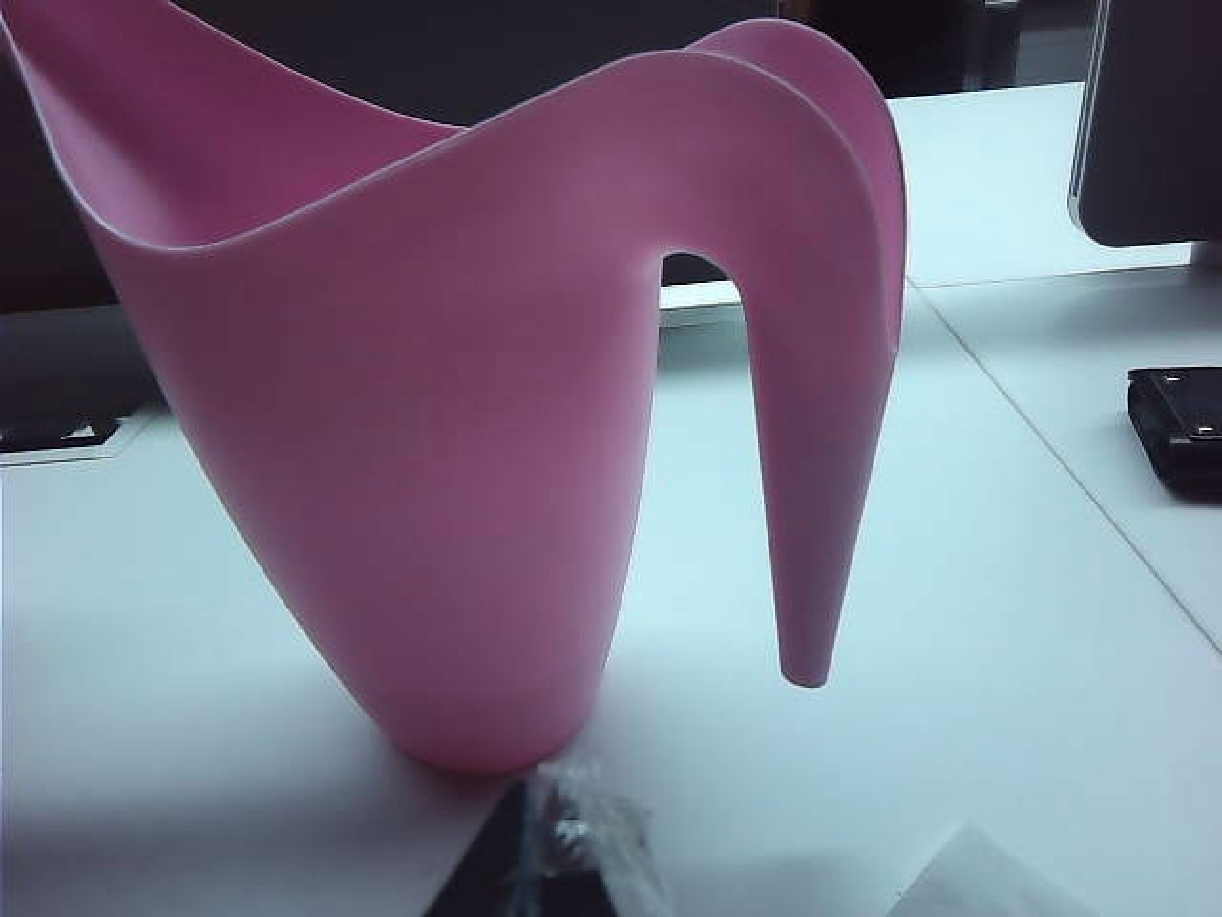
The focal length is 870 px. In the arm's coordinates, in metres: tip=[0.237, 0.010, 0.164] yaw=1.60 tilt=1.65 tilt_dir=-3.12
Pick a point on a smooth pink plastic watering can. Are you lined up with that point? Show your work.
Smooth pink plastic watering can: at (480, 402)
Where the gripper would land, going straight down: below the picture
Error right in the picture ≈ -0.023 m
Error up in the picture ≈ 0.102 m
Picture right, in the arm's axes = (cos(yaw), sin(yaw)) = (cos(1.60), sin(1.60)) = (-0.029, 1.000)
Picture up, in the arm's axes = (-sin(yaw), cos(yaw)) = (-1.000, -0.029)
Move = error right × picture right + error up × picture up = -0.023 × (-0.029, 1.000) + 0.102 × (-1.000, -0.029) = (-0.101, -0.026) m
New position = tip + move = (0.237, 0.010) + (-0.101, -0.026) = (0.136, -0.016) m
Distance to move = √((-0.101)² + (-0.026)²) = 0.104 m
Lined up (within 0.02 m)? 0.104 ≥ 0.02, so no
